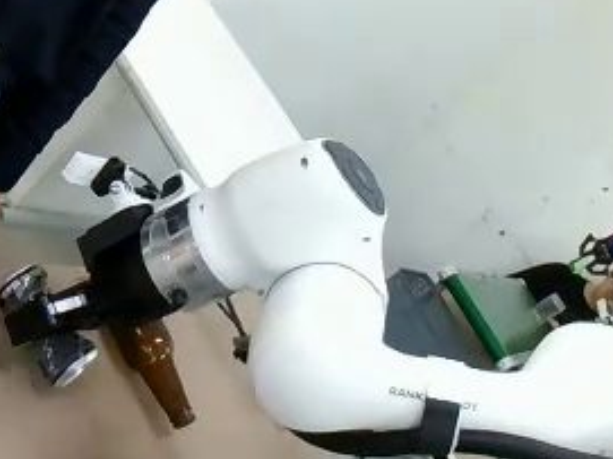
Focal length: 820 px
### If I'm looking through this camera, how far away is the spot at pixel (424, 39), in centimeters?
305.3 cm

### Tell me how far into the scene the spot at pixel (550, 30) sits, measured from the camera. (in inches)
134.1 in

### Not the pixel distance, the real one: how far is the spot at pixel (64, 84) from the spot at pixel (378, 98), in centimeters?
254.8 cm

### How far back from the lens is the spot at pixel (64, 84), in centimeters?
80.0 cm

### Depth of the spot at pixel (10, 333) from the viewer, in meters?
0.658 m

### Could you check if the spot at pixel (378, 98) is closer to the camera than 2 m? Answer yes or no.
no

